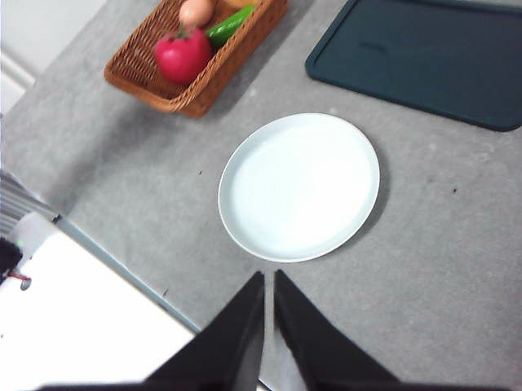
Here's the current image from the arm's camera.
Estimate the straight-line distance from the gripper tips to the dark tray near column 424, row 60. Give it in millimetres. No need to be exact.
410
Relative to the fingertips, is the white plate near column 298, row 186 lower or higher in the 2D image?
higher
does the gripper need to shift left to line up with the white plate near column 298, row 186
no
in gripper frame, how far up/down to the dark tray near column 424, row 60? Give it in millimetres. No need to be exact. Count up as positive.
62
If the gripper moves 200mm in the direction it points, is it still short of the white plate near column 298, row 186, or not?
yes
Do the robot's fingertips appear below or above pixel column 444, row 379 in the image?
above
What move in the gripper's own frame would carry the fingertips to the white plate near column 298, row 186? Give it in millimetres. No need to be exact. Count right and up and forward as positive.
(36, -72, 294)
